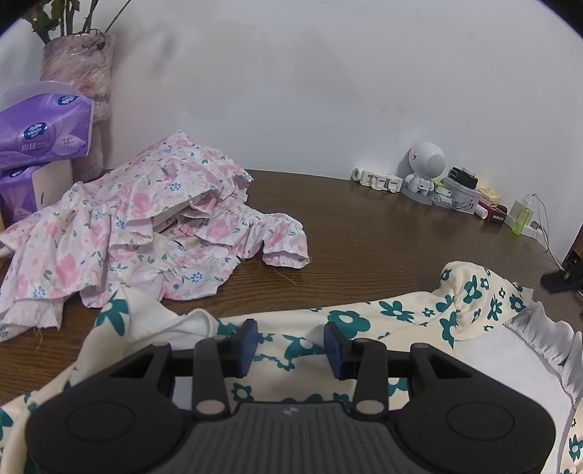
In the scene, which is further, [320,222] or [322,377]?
[320,222]

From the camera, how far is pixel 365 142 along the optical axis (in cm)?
51.2

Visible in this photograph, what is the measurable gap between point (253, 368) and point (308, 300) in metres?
0.09

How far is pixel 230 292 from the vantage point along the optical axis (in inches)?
8.14

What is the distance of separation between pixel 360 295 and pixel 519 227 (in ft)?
2.41

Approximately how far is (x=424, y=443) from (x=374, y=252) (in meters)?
0.27

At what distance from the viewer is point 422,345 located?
9.4 cm

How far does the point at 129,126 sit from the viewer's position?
374 millimetres

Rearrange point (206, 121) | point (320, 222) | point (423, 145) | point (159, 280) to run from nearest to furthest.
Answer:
point (159, 280)
point (320, 222)
point (206, 121)
point (423, 145)

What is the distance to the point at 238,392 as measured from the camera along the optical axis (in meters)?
0.13

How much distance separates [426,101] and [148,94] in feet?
1.87

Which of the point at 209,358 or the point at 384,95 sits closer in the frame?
the point at 209,358

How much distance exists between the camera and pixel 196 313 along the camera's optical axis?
147 millimetres

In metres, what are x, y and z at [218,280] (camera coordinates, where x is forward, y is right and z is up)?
(0.205, -0.056, -0.012)

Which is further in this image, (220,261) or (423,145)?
(423,145)

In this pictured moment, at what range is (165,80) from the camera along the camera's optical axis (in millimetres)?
347

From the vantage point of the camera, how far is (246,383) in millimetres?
136

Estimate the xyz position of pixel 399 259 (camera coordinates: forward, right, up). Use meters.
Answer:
(0.305, 0.128, 0.007)

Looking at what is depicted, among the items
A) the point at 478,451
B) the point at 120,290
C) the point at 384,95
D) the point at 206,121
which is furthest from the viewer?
the point at 384,95

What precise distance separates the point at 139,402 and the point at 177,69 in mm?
490

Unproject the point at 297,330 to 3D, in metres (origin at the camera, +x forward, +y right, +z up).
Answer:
(0.166, 0.004, -0.041)

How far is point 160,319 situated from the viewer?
0.14 m

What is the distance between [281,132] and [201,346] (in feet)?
1.52
